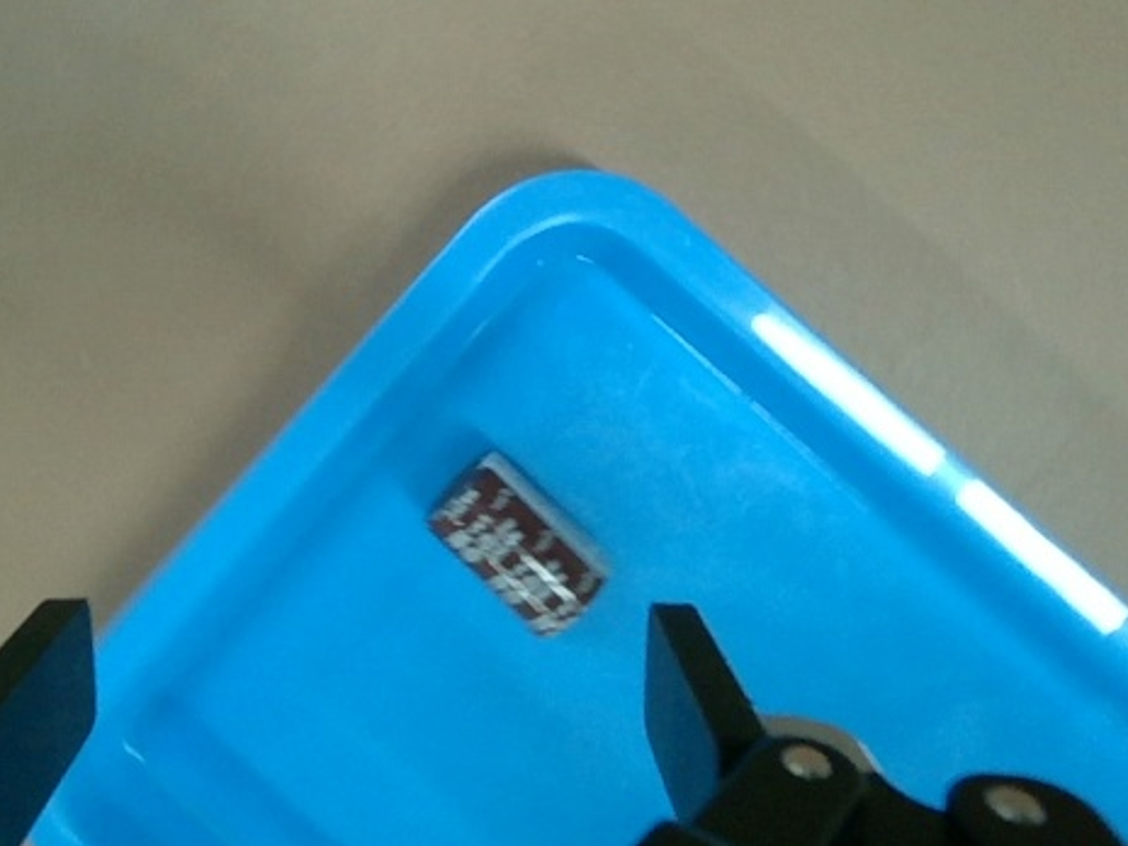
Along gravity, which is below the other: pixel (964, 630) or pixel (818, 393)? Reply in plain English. Pixel (964, 630) is lower.
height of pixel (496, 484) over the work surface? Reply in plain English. Its height is 1.6 cm.
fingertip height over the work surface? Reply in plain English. The tips are 11.9 cm up.
